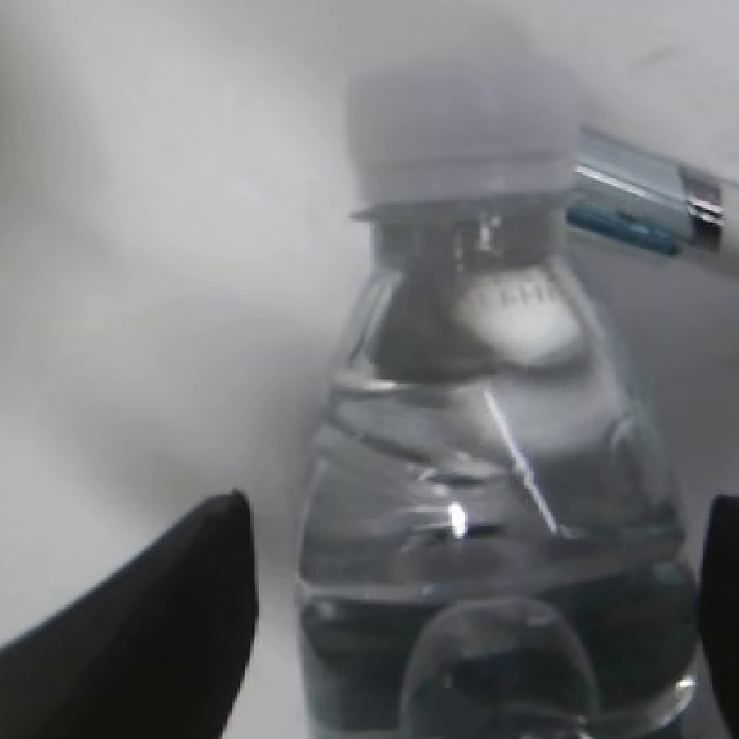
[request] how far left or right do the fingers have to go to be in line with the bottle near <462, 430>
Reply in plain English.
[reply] To line the gripper up with the bottle near <462, 430>, it needs to move 2 millimeters left.
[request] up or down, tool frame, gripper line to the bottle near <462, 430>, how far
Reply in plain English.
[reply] For the arm to point straight at the bottle near <462, 430>, its up/down shift in the gripper's own frame is 11 millimeters up.
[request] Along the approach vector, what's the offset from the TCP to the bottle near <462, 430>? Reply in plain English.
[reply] Only counting the approach direction, the bottle near <462, 430> is forward of the fingertip plane by 24 millimeters.
